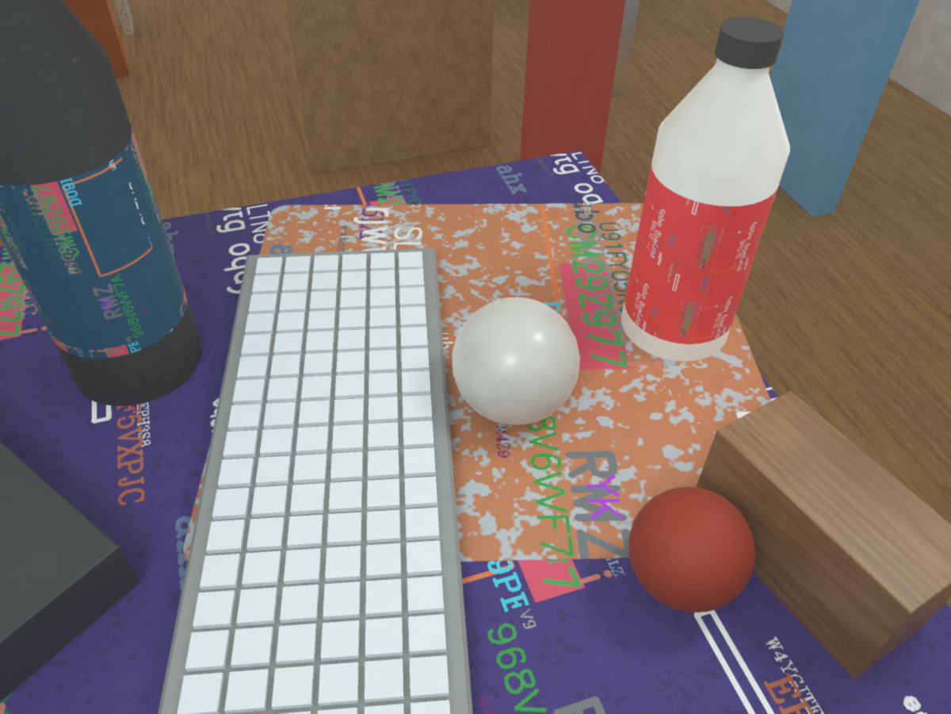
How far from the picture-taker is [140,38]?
2.943 m

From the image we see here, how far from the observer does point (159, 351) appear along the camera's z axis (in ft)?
1.460

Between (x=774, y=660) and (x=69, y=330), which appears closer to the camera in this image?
(x=774, y=660)

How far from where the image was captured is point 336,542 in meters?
0.377

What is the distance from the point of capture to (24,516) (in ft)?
1.197

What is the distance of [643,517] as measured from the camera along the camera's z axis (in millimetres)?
359

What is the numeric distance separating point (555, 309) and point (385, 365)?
0.130m

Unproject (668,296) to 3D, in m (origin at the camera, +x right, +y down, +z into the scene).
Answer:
(0.113, -0.036, 0.460)

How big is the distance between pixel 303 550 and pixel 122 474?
4.87 inches

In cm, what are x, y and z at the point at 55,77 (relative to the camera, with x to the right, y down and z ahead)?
(-17.9, -11.9, 33.3)

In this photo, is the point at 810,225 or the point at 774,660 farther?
the point at 810,225

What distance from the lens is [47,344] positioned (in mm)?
493

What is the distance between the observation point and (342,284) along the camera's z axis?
1.682 feet

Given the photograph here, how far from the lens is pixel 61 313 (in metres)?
0.408

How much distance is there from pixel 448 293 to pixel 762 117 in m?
0.229

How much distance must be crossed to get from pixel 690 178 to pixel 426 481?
20.8 centimetres

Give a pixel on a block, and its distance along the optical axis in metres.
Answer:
[832, 531], 0.332 metres

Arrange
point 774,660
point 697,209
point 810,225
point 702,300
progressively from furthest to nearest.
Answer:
1. point 810,225
2. point 702,300
3. point 697,209
4. point 774,660
